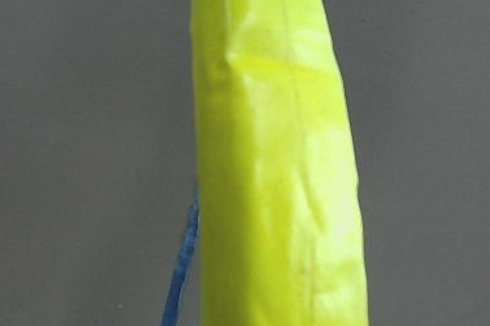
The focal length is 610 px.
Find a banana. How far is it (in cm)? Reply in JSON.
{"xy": [284, 287], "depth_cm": 11.9}
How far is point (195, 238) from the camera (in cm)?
40.4
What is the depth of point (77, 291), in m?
0.41
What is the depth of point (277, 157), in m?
0.12
